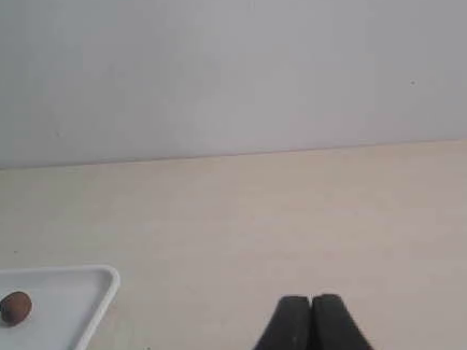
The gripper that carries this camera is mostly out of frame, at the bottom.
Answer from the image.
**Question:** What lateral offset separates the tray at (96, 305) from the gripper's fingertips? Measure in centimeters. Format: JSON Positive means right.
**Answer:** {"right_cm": -17.3}

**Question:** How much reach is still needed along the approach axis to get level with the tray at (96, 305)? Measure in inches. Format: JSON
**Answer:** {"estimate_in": 11.3}

